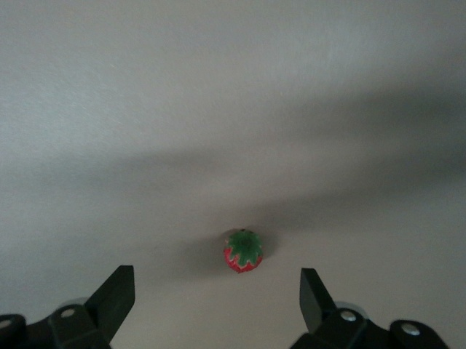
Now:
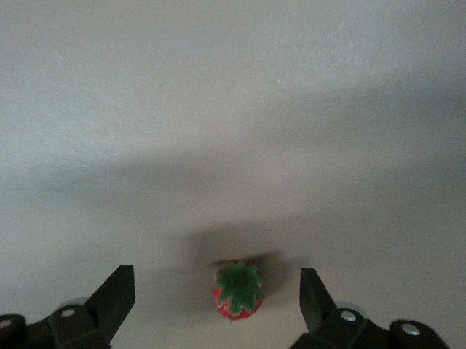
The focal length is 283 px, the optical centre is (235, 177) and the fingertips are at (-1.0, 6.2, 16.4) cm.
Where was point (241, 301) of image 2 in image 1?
[247, 257]
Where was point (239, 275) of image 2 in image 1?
[245, 239]
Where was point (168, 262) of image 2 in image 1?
[177, 234]
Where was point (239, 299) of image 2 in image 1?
[246, 255]
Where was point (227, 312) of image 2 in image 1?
[236, 265]
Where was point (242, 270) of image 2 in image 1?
[247, 236]
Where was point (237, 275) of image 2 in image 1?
[243, 239]
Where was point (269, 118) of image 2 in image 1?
[271, 122]
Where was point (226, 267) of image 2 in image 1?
[235, 233]
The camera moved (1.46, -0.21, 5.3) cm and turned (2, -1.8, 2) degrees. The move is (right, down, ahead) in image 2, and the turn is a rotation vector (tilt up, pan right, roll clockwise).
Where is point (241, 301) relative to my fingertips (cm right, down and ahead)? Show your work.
Match in image 1: (247, 257)
Lens distortion: small
Without the rotation = (247, 257) rotated by (-2, 1.8, -2) degrees = (259, 267)
Disparity in y = 267 - 301 = -34 px
Pixels from centre = 267 - 177 = 90 px
Depth = (focal length · move down - pixels from centre · move ahead) / disparity = (283 · (-0.21) - 90 · 5.3) / (-34) = (-59.43 - 477) / (-34) = -536.43 / (-34) = 15.8 cm
Right of the camera = (x - centre x) · depth / focal length = (241 - 235) · 15.8 / 283 = 0.3 cm
Down from the camera = (y - centre y) · depth / focal length = (301 - 177) · 15.8 / 283 = 6.9 cm
Offset = (right, down, depth) - fingertips = (0.3, 6.9, 15.8) - (-1.0, 6.2, 16.4) = (1.3, 0.7, -0.6) cm
Between the fingers? yes
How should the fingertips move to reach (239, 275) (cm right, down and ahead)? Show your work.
Match in image 1: (245, 239)
Lens distortion: small
Without the rotation = (245, 239) rotated by (-2, 1.8, -2) degrees = (256, 249)
Disparity in y = 249 - 275 = -26 px
Pixels from centre = 249 - 177 = 72 px
Depth = (focal length · move down - pixels from centre · move ahead) / disparity = (283 · (-0.21) - 72 · 5.3) / (-26) = (-59.43 - 381.6) / (-26) = -441.03 / (-26) = 17.0 cm
Right of the camera = (x - centre x) · depth / focal length = (239 - 235) · 17.0 / 283 = 0.2 cm
Down from the camera = (y - centre y) · depth / focal length = (275 - 177) · 17.0 / 283 = 5.9 cm
Offset = (right, down, depth) - fingertips = (0.2, 5.9, 17.0) - (-1.0, 6.2, 16.4) = (1.2, -0.3, 0.6) cm
Between the fingers? maybe
